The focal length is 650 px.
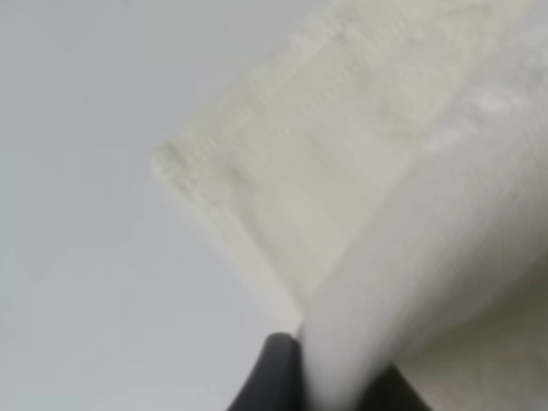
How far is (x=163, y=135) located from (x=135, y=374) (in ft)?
0.283

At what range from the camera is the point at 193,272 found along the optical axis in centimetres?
22.4

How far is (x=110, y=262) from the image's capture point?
0.239 metres

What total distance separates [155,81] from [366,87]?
83mm

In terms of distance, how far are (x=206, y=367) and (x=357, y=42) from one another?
122 mm

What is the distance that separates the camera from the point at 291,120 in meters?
0.229

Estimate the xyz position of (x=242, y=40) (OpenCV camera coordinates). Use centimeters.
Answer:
(-1.2, -6.1, 23.8)

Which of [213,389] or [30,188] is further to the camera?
[30,188]

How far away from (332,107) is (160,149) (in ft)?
0.219

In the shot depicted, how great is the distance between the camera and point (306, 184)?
0.222 meters

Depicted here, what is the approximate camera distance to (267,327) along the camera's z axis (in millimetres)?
212

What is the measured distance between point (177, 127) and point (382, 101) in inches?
3.01

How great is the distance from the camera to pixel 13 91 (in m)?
0.279

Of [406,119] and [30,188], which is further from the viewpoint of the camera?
[30,188]

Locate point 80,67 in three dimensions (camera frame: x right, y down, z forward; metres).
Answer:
(-0.079, -0.056, 0.267)

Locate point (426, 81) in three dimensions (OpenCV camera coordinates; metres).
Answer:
(0.050, -0.041, 0.213)

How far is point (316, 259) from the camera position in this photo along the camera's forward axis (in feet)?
0.708

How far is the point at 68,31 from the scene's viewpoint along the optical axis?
27.3 centimetres

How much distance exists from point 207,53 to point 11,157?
0.096 metres

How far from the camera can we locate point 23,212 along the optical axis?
0.263m
